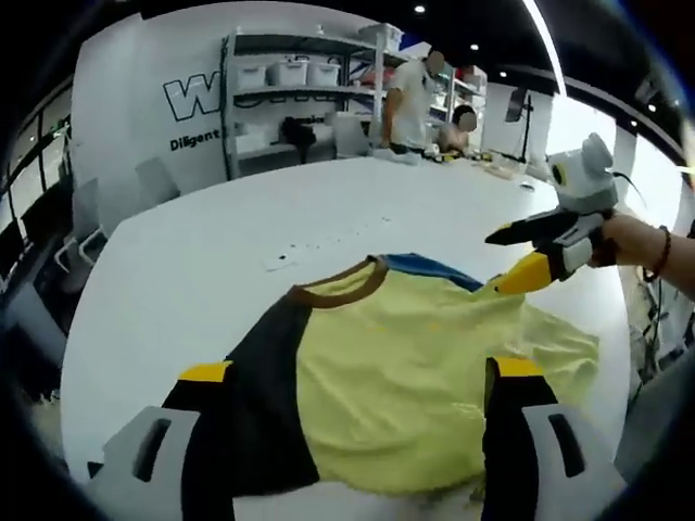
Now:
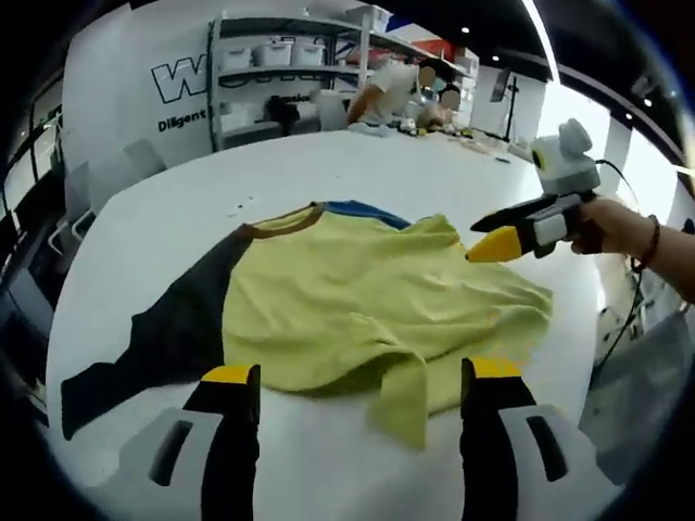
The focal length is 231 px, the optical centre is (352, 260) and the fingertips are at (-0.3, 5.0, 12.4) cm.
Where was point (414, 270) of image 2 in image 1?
[494, 341]
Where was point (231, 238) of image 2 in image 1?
[284, 306]
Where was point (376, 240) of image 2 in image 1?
[452, 307]
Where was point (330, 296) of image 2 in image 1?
[422, 384]
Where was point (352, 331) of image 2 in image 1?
[459, 426]
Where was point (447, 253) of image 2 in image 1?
[518, 315]
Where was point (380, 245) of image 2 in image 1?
[458, 314]
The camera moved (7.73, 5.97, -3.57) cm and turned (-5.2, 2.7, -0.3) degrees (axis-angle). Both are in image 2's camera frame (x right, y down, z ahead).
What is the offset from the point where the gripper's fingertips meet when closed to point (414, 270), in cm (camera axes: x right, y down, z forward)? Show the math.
Same point in image 1: (494, 341)
Lens distortion: too large to triangulate
Depth by eye ~ 26.7 cm
Right of the camera = (x - centre x) * depth / focal length = (414 - 352) * 26.7 / 231 = 7.2 cm
Down from the camera = (y - centre y) * depth / focal length = (270 - 260) * 26.7 / 231 = 1.2 cm
From the fingertips = (right, down, depth) - fingertips = (7.2, 1.2, 26.7) - (-0.3, 5.0, 12.4) = (7.5, -3.8, 14.3) cm
Would the fingertips close on that exact spot? no
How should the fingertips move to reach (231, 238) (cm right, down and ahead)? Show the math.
Same point in image 1: (284, 306)
Lens distortion: too large to triangulate
Depth by eye ~ 29.2 cm
Right of the camera ~ -17.0 cm
Down from the camera ~ -3.1 cm
From the fingertips = (right, down, depth) - fingertips = (-17.0, -3.1, 29.2) - (-0.3, 5.0, 12.4) = (-16.7, -8.1, 16.8) cm
Would the fingertips close on that exact spot? no
